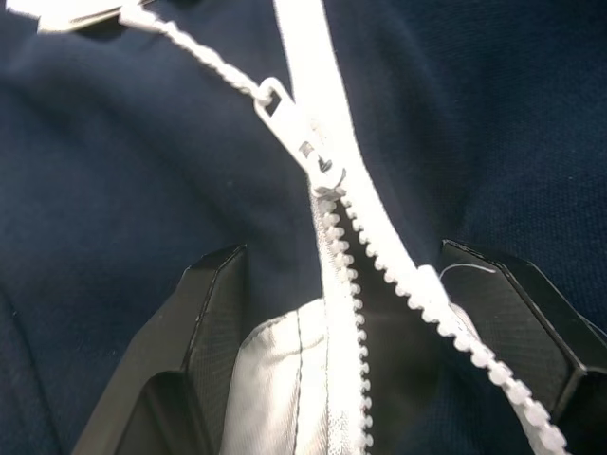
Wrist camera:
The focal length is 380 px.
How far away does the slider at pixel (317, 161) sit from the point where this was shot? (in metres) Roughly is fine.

In this image, the depth of the slider at pixel (317, 161) is roughly 0.09 m.

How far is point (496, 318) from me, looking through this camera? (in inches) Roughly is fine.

The estimated depth of point (496, 318) from the camera is 3 in.

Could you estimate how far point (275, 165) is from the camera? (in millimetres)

Point (275, 165) is at a depth of 101 mm.

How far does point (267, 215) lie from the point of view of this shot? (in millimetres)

Point (267, 215) is at a depth of 100 mm.

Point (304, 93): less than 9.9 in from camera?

yes

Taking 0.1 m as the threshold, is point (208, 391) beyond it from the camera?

no

